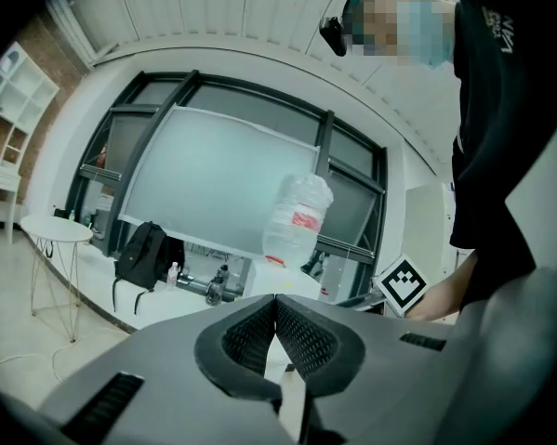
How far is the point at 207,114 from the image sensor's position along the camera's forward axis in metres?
1.224

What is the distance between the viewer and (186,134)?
1.161m

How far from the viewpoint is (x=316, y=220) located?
27.24 inches

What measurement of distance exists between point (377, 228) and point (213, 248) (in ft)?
5.982

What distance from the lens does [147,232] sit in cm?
87.9

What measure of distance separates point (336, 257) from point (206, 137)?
199.1 cm

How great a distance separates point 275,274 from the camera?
578 millimetres

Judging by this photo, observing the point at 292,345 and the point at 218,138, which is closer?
the point at 292,345

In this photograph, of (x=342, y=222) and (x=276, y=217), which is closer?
(x=276, y=217)

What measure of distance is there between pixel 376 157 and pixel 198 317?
2.508 metres

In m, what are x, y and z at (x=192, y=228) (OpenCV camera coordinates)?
(-0.781, 0.047, 1.143)

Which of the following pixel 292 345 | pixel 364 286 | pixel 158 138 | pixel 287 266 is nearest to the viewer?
pixel 292 345

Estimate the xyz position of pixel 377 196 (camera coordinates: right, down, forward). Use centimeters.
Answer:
(129.0, -34.5, 160.0)

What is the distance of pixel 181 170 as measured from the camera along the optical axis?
3.739 feet

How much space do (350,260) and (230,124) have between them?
6.916 feet

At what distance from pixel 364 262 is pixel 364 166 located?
1291mm

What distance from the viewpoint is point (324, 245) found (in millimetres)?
1343

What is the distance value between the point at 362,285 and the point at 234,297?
1449 mm

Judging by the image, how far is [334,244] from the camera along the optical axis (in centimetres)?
136.5

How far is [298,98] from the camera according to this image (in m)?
1.433

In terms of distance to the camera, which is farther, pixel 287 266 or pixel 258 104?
pixel 258 104

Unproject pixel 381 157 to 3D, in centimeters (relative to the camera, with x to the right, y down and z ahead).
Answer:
(151.7, -96.5, 170.5)

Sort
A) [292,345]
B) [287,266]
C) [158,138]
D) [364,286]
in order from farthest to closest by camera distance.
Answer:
[364,286] > [158,138] > [287,266] > [292,345]
